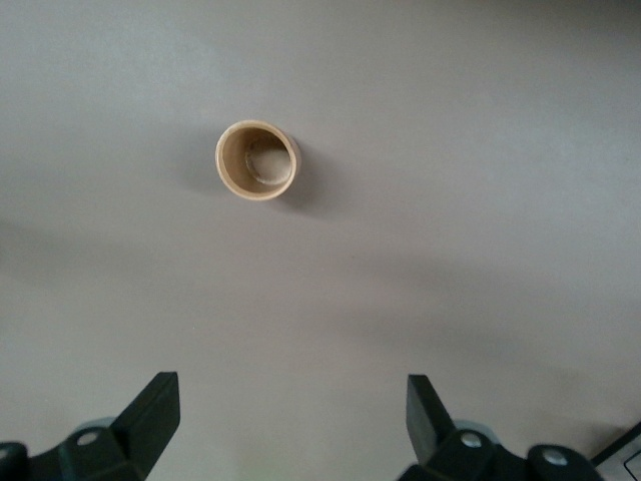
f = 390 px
(1) how far left right up down to get on the tan cup
Answer in millimetres. Return JSON. Use signs: + is right and up.
Solution: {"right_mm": -73, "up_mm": 132}
(2) Project the fingertip-to-tan cup vector onto the approach axis: how long is it? Answer in millimetres. Return JSON.
Solution: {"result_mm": 364}
